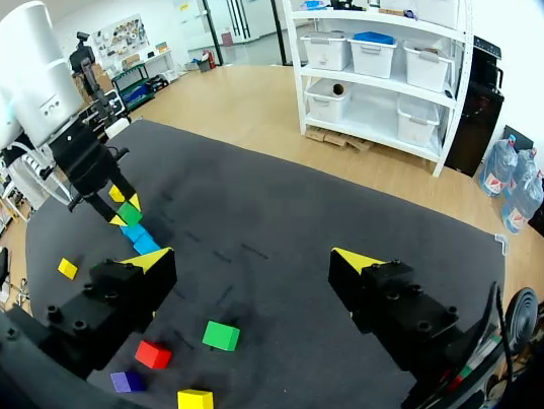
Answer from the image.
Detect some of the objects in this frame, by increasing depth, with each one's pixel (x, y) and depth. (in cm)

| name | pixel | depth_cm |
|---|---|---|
| blue block | [145, 245] | 28.8 |
| white metal shelf | [369, 16] | 81.1 |
| white plastic bin | [373, 53] | 94.3 |
| blue plastic lid | [373, 37] | 98.0 |
| white plastic bin | [417, 118] | 101.1 |
| white plastic bin | [325, 51] | 111.5 |
| white plastic bin | [324, 105] | 139.0 |

